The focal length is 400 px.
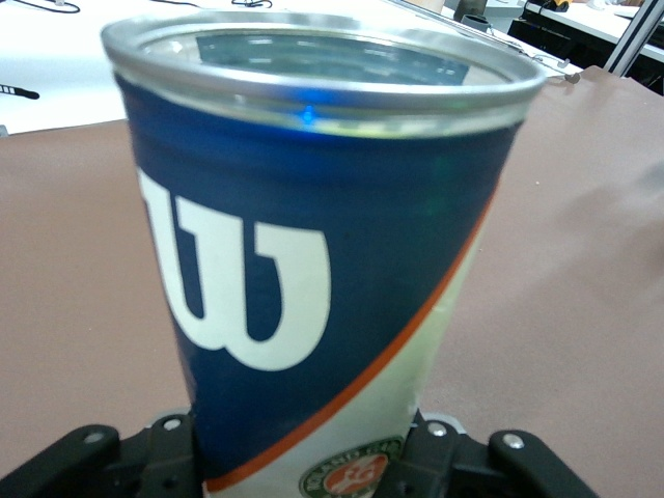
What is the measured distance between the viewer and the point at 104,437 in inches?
4.26

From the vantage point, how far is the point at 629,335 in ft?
1.094

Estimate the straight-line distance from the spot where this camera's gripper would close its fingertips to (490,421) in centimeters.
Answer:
14.9

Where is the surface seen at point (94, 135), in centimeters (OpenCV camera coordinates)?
(-24.5, -12.1, 40.7)

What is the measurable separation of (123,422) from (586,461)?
275 mm

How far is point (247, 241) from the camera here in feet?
0.212

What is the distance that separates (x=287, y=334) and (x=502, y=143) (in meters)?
0.051

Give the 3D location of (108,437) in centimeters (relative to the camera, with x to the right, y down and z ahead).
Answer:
(-6.3, 5.1, 11.1)

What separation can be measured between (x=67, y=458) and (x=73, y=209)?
0.942ft

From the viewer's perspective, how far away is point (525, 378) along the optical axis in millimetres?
284

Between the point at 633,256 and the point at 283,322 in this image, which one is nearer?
the point at 283,322

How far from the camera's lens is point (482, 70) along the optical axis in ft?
0.327

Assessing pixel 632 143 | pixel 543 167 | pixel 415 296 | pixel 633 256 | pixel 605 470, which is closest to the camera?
pixel 415 296

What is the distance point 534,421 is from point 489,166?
25.1 cm

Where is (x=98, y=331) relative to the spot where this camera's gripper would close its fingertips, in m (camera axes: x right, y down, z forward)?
(-0.140, -0.013, 0.088)

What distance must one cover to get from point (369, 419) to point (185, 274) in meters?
0.052

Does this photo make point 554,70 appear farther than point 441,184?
Yes

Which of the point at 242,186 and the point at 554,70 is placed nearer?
the point at 242,186

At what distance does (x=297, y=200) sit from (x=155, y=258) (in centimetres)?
27.7

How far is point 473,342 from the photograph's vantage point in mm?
300

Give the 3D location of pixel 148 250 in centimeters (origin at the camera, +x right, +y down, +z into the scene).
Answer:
(-14.4, -0.2, 31.0)

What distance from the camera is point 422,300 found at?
7.8 cm

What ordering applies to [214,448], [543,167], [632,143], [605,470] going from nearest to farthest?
[214,448]
[605,470]
[543,167]
[632,143]

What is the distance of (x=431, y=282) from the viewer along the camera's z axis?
0.077 metres

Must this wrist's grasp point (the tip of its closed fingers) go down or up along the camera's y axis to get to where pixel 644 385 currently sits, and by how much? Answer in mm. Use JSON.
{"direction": "down", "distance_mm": 36}

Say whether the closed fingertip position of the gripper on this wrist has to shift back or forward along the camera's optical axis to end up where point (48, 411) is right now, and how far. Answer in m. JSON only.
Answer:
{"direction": "forward", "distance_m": 0.050}

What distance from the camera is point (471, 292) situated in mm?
339
